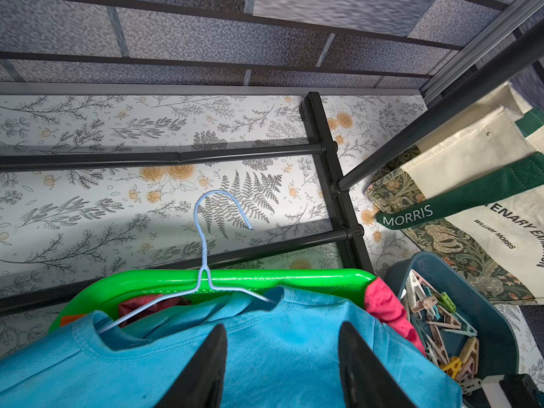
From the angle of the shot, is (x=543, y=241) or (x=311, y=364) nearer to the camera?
(x=311, y=364)

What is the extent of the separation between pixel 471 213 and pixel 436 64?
0.454 m

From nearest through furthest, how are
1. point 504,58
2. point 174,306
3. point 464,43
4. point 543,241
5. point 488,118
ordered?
point 504,58 < point 174,306 < point 488,118 < point 543,241 < point 464,43

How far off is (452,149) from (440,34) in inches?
13.79

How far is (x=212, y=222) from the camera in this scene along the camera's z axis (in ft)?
1.182

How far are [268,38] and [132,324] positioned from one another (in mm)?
443

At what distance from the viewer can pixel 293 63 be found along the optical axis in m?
0.470

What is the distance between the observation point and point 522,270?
37.3cm

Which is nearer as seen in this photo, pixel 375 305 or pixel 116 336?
pixel 116 336

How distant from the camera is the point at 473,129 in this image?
0.299m

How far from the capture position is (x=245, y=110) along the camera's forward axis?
440mm

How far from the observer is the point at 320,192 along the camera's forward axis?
0.434 metres

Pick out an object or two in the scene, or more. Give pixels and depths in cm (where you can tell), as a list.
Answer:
- blue t-shirt [268,353]: 24.9 cm
- green basket [232,279]: 25.1 cm
- light-blue wire hanger [204,247]

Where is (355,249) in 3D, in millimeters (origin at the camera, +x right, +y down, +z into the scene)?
(139, 71, 375)

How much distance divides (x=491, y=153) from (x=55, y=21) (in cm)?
59.9

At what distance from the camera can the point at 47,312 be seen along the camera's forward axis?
0.277 meters

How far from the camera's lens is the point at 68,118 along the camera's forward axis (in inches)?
13.64

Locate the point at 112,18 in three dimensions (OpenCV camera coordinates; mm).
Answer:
(-217, -237, 320)
